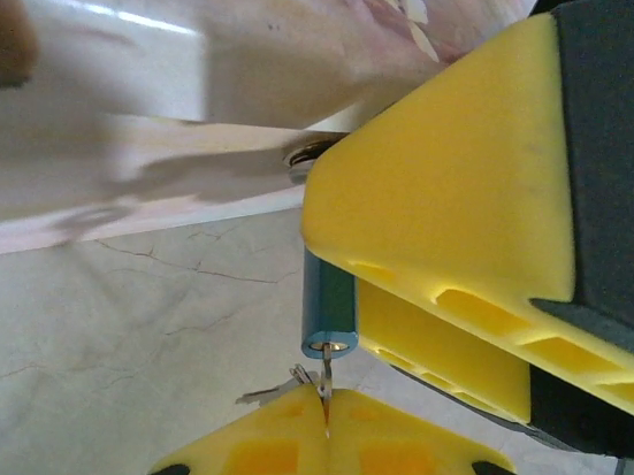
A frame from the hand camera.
So how far away from us is the spot at (402,151) in this picture (centimeters)?
Answer:
6.3
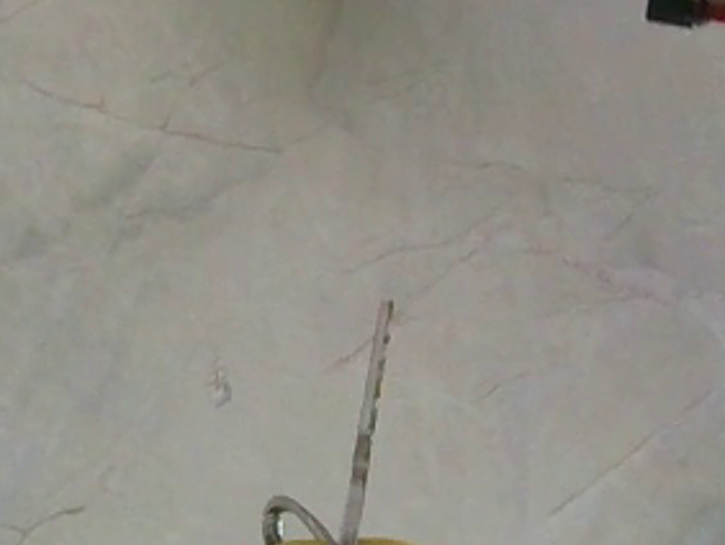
So how far away from us is the spot at (358,116) in this picture (centimeters)?
Answer:
24.4
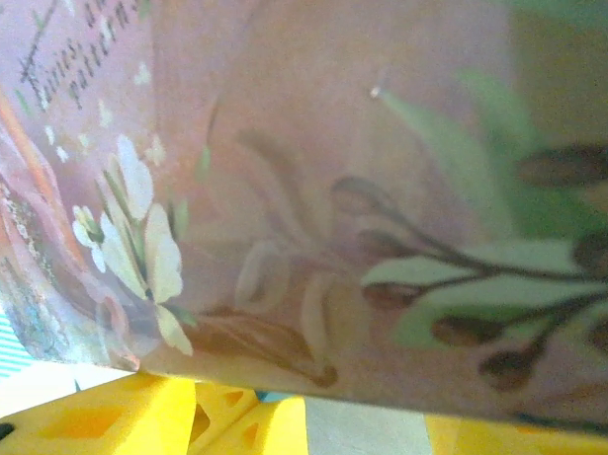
So how far away from us is the spot at (402,447) in this picture (centimeters)?
Answer:
16.5
